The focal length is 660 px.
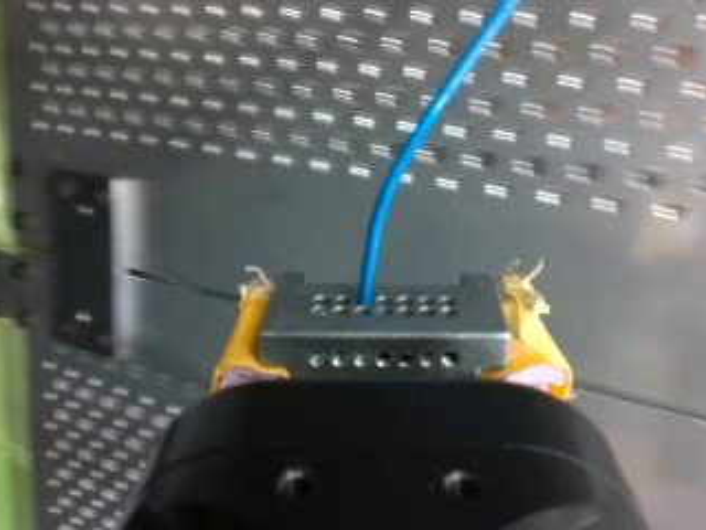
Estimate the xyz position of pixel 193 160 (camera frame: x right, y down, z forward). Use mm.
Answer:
(-76, -50, 324)

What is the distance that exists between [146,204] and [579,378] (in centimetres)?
22.6

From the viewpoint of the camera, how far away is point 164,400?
1.198 ft

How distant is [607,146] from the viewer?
0.750 ft

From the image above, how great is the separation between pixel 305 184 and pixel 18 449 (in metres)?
0.290

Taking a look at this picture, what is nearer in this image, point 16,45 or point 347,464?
point 347,464

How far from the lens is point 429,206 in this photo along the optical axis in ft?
0.875

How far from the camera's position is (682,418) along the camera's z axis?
23.0cm

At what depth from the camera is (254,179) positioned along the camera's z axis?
0.308 metres

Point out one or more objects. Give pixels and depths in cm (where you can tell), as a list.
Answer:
- blue cable (413, 144)
- grey connector (380, 332): 11.0 cm

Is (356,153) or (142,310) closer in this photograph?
(356,153)

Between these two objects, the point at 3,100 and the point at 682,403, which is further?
the point at 3,100

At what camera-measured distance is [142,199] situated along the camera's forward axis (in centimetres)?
34.6

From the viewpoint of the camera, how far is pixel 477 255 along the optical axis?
0.853 ft

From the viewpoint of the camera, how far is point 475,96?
24.9 centimetres

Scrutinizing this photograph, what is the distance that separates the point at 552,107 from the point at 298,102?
10.9 cm

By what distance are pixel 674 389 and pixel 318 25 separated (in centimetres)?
19.7

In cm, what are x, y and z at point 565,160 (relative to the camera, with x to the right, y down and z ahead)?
(7.6, -3.8, 23.6)
